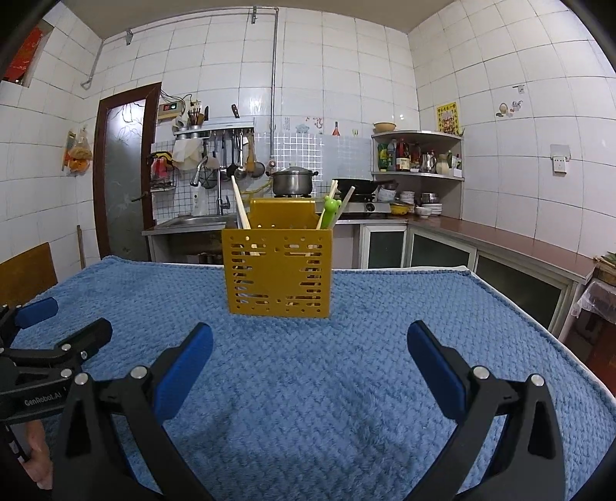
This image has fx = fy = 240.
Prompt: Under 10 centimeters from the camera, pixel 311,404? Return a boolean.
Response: false

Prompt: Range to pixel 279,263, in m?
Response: about 0.317 meters

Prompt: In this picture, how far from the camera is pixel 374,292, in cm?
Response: about 41.5 centimeters

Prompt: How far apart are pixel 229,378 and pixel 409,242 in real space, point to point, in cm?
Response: about 134.8 centimeters

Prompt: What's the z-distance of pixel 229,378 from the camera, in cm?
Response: about 21.1 centimeters

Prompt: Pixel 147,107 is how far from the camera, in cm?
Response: about 128.2 centimeters

